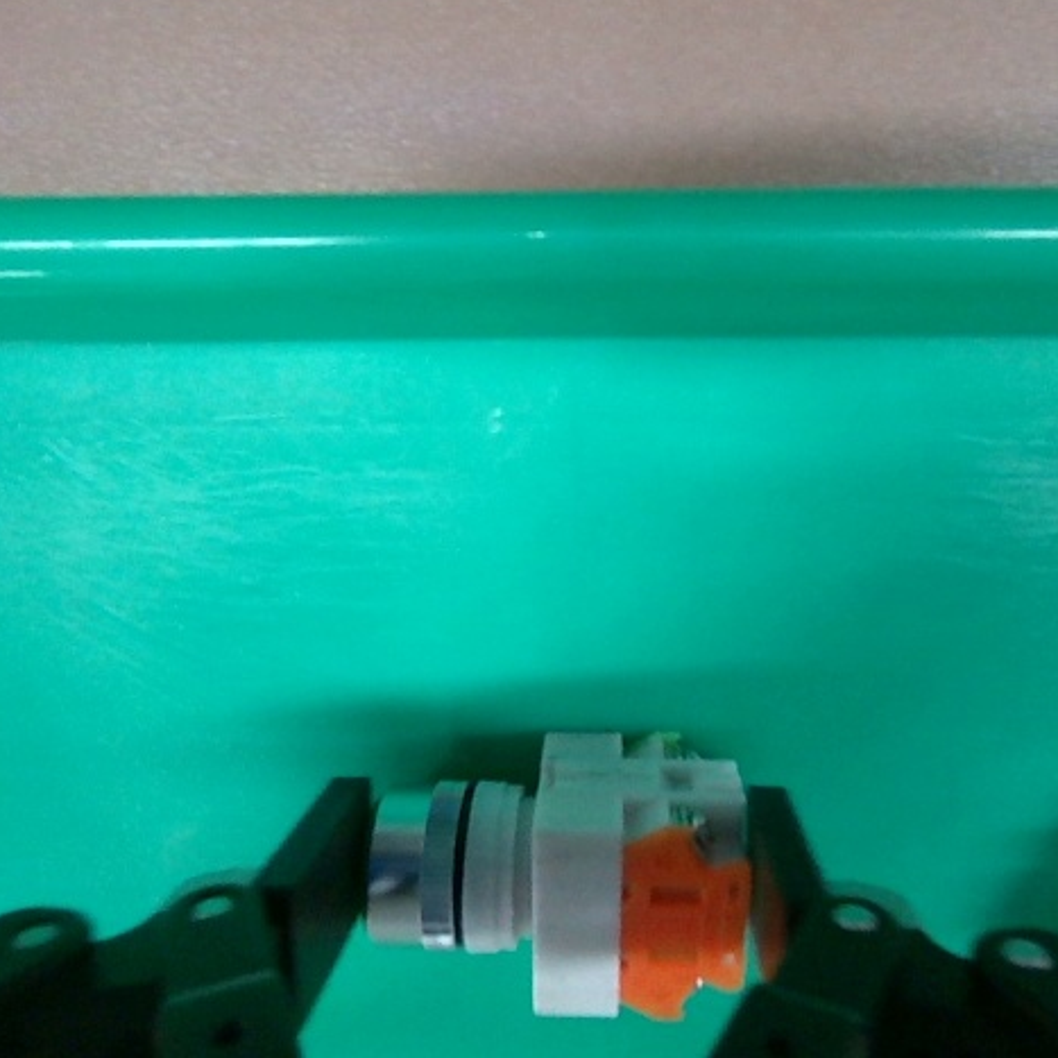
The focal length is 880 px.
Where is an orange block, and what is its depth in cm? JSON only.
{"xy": [683, 905], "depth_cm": 13.5}
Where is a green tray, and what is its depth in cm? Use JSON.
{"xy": [918, 501], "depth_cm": 14.9}
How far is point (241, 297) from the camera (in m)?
0.124
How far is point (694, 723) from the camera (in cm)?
16.2
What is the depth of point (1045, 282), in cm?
12.0
